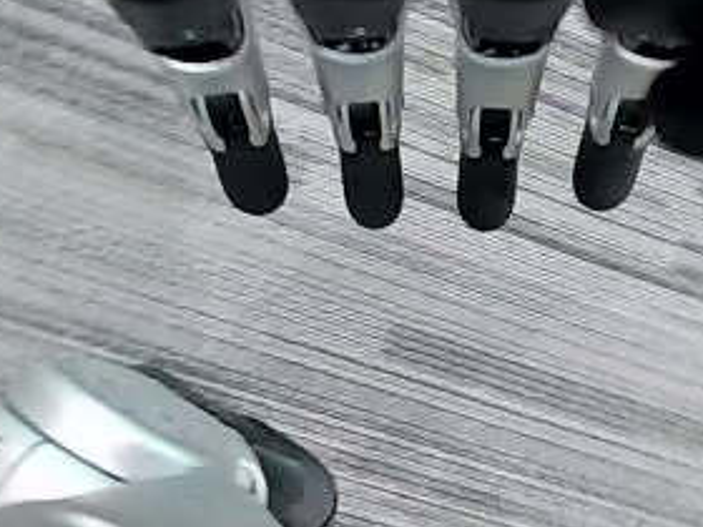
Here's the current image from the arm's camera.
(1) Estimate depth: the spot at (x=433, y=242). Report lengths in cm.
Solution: Around 61.7 centimetres.
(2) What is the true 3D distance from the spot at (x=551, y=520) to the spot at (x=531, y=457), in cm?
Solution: Around 5.4 centimetres.
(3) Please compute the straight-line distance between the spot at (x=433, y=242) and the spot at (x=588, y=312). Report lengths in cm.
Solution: Around 13.8 centimetres.
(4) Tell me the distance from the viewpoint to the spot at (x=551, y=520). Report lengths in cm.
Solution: Around 59.4 centimetres.
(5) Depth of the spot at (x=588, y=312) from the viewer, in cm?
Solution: Around 61.6 centimetres.
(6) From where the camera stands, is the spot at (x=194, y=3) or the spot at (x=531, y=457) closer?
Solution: The spot at (x=194, y=3).
